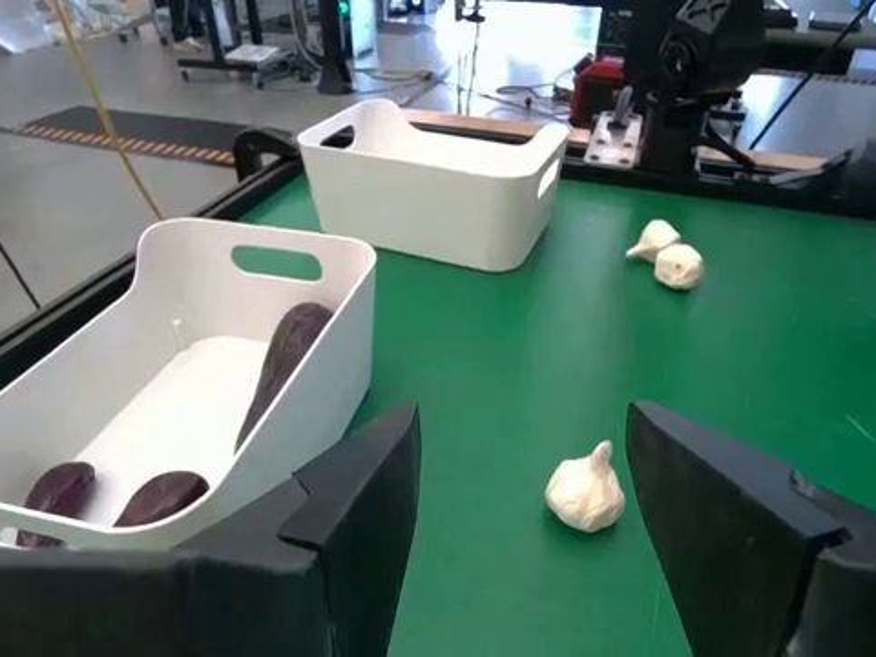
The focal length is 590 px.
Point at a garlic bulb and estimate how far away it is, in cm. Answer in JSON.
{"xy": [586, 491], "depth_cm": 26.5}
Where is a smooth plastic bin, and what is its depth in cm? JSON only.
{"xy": [156, 402], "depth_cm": 33.2}
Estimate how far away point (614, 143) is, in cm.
65.3
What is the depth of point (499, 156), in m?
0.525
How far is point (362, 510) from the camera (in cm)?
7.1
